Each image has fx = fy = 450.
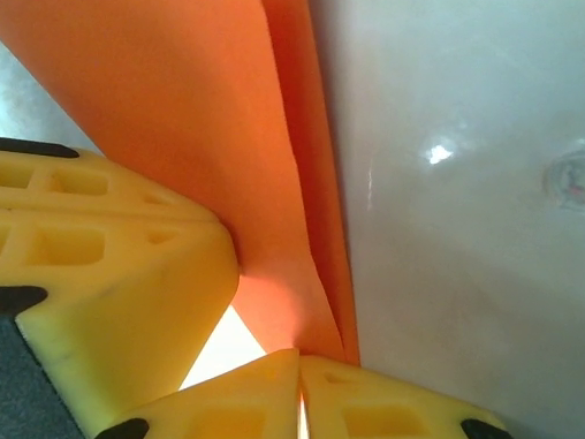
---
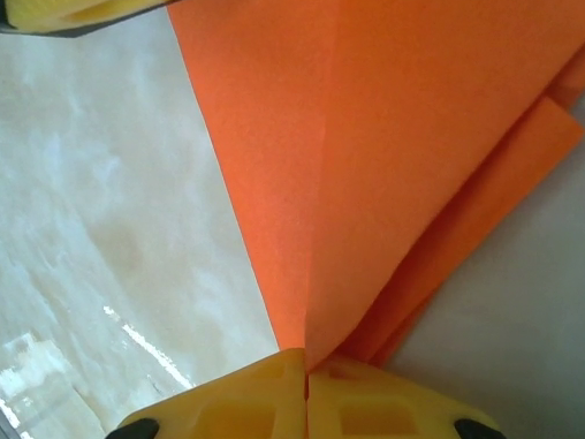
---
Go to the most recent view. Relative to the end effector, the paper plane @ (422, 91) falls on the right.
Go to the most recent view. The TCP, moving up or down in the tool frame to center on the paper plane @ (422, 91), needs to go 6 centimeters up.
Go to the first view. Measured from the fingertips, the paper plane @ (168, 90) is 6 centimeters away.
